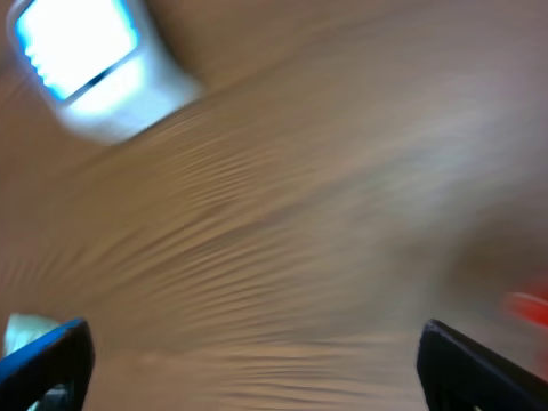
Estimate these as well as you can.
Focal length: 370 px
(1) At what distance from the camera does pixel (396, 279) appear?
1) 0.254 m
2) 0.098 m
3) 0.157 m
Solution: 1)
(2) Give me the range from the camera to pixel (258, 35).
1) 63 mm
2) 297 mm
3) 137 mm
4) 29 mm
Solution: 2)
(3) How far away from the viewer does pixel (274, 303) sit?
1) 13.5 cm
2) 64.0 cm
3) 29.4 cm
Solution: 3)
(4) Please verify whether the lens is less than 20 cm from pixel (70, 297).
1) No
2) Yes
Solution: 1)
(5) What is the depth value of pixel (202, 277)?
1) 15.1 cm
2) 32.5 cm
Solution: 2)
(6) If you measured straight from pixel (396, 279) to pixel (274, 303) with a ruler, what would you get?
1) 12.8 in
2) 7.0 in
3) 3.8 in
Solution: 3)
